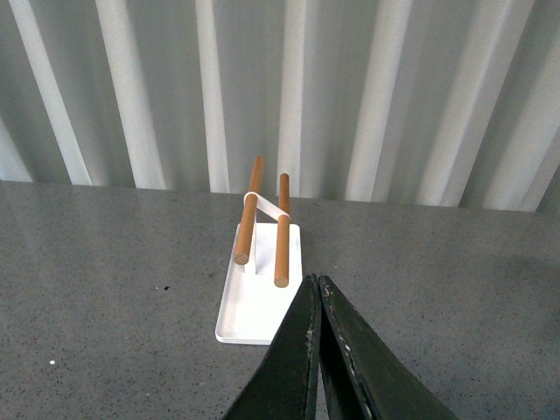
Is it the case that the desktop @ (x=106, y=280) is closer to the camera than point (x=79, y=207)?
Yes
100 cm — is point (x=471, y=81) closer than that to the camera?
Yes
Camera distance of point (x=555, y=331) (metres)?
Approximately 0.454 m
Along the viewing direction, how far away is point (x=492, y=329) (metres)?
Approximately 0.448 m
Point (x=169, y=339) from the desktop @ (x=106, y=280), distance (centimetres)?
Approximately 15.3 cm
